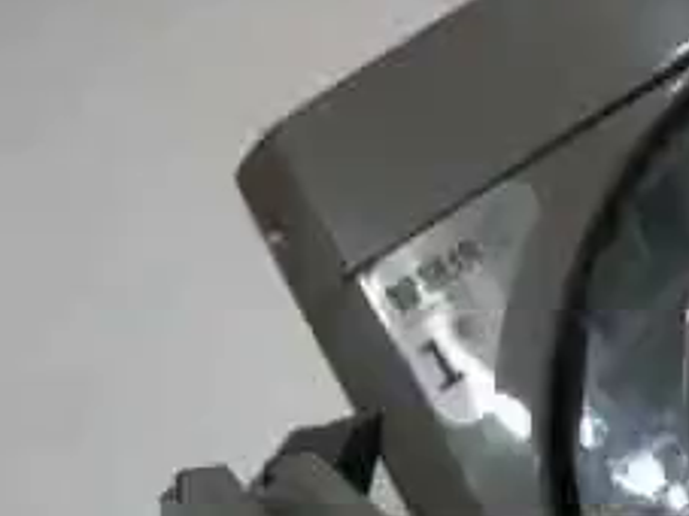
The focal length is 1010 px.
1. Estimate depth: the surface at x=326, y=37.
~181.0 centimeters
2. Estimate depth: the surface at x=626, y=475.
~54.9 centimeters
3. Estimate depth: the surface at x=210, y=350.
~163.5 centimeters
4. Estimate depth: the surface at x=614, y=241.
~60.6 centimeters
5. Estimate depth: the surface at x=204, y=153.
~178.0 centimeters
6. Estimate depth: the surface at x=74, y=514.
~159.3 centimeters
